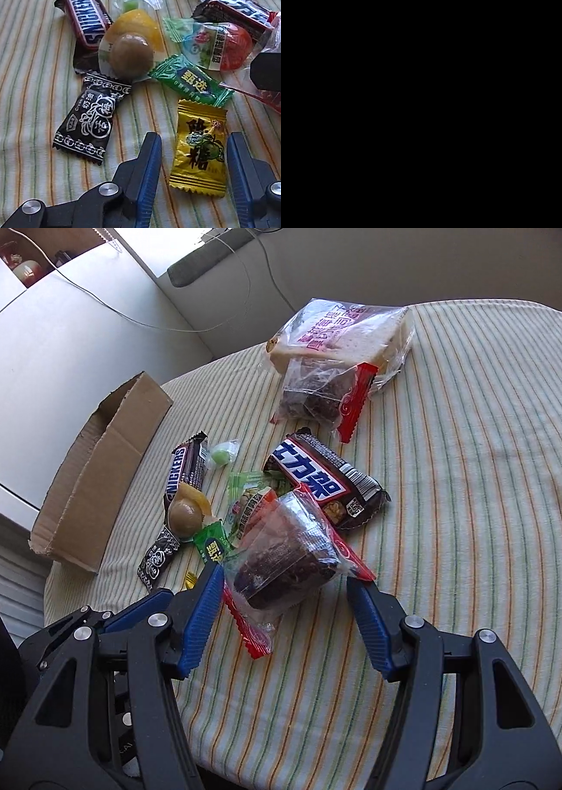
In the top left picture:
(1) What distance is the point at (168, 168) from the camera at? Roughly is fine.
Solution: 0.13 meters
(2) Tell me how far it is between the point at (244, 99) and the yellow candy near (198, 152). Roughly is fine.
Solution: 0.05 meters
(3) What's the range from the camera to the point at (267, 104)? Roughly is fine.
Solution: 0.15 meters
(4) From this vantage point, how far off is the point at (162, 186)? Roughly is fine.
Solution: 0.12 meters
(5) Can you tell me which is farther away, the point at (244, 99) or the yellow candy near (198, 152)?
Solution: The point at (244, 99)
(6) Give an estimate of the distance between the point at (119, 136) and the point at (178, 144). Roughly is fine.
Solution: 0.03 meters
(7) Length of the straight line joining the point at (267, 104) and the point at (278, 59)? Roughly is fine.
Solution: 0.04 meters
